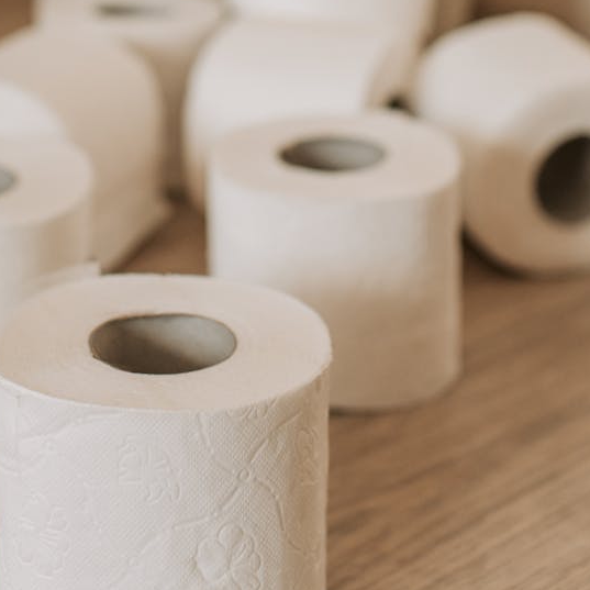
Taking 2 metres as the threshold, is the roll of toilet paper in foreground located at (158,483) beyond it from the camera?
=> No
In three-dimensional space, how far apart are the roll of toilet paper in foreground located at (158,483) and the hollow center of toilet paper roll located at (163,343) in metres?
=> About 0.078 metres apart.
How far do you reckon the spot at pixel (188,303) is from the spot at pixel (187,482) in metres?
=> Around 0.085 metres.
